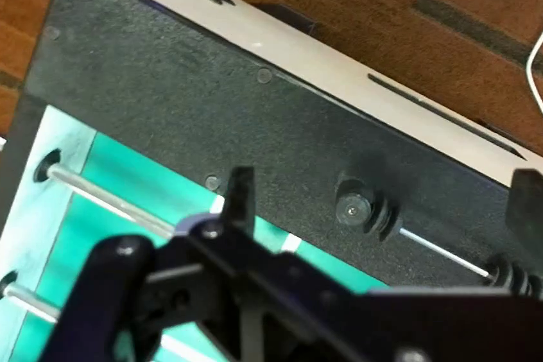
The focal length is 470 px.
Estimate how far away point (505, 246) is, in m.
0.358
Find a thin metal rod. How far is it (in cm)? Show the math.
Location: (413, 235)
Endpoints: (399, 230), (493, 278)
Apparent span = sqrt((493 - 399)^2 + (278 - 230)^2) = 106 px
Actual span ≈ 7.6 cm
Distance from the camera = focal length * actual span / apparent span = 470 * 7.6 / 106 = 33.7 cm
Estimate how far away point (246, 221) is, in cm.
12.8
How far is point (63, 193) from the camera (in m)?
0.519
